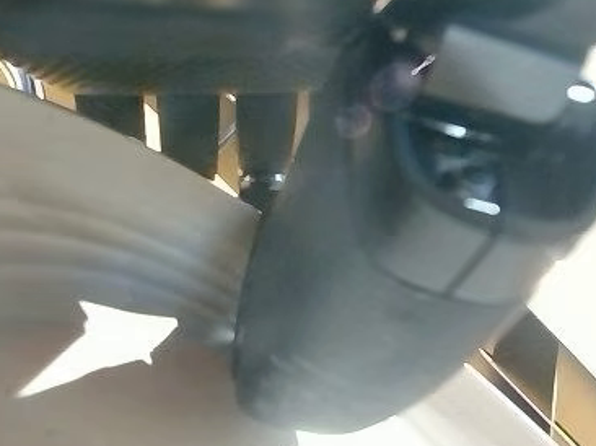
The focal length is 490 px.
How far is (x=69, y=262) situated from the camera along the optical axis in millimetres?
103

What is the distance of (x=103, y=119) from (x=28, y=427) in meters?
0.063

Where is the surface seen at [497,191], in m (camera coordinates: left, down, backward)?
(-0.020, -0.003, -0.053)

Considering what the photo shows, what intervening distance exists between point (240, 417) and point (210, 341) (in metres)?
0.018

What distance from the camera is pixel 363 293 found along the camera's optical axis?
0.067 metres

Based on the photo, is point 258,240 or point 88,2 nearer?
point 88,2

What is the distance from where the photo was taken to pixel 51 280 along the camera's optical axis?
102mm

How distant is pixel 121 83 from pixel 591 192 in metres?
0.063

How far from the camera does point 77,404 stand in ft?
0.319

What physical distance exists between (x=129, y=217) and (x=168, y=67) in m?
0.044

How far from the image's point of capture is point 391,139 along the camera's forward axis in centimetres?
5.3

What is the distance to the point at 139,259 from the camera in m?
0.107

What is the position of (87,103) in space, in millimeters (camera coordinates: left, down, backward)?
(44, -25, -99)

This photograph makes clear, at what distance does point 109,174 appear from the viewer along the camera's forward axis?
9.8cm

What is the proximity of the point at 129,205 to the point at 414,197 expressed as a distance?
6.8 centimetres

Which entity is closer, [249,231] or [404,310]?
[404,310]

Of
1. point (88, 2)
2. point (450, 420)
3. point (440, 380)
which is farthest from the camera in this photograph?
point (450, 420)

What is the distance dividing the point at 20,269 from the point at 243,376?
5.3 centimetres

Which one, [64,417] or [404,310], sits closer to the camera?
[404,310]

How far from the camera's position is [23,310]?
0.332ft

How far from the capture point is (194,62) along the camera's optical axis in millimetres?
66

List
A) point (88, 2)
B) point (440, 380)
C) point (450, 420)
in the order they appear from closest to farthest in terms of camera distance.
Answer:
point (88, 2)
point (440, 380)
point (450, 420)

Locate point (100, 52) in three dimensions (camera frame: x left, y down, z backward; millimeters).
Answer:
(26, -22, -63)
